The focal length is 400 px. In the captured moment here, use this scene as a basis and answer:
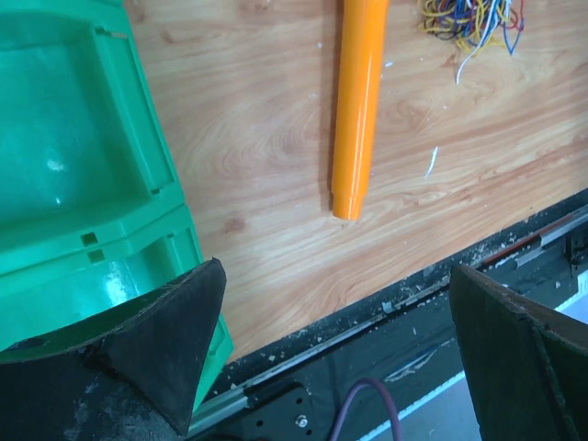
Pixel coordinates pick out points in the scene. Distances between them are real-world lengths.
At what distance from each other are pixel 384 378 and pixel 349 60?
321 millimetres

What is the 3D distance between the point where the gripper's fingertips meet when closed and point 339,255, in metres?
0.23

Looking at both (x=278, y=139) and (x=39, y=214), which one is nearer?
(x=39, y=214)

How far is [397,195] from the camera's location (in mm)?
385

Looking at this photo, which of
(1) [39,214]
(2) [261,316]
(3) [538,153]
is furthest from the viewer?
(3) [538,153]

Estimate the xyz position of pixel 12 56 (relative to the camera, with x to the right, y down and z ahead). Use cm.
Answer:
(-16.4, -9.7, 25.2)

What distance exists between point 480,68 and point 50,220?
15.86 inches

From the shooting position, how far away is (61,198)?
0.908ft

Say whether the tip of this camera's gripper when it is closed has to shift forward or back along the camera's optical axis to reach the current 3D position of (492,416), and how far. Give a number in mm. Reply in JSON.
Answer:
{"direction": "back", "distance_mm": 47}

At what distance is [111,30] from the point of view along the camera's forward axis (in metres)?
0.23

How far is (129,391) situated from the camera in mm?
86

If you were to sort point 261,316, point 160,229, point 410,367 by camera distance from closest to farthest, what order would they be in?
point 160,229 < point 261,316 < point 410,367

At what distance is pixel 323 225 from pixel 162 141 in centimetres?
15.7

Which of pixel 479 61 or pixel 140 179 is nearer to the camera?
pixel 140 179

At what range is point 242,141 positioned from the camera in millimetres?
316

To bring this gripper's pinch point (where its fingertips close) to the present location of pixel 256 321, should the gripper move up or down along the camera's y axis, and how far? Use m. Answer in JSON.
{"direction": "down", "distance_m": 0.069}

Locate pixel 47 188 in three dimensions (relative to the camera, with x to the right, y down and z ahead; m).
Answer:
(-0.157, -0.020, 0.273)

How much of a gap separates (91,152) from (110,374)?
233 millimetres

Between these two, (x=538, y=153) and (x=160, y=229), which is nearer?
(x=160, y=229)

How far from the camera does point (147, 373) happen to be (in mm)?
94

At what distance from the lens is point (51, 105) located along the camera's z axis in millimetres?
265

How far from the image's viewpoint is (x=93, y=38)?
0.753 ft

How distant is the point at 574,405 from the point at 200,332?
10.2 cm

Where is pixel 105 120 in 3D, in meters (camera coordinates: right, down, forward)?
(-0.118, -0.063, 0.264)

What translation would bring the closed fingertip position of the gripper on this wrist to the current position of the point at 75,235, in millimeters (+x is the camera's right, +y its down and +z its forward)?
(-126, -11, 66)

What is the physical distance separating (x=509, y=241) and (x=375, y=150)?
24.0 cm

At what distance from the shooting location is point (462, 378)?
470 millimetres
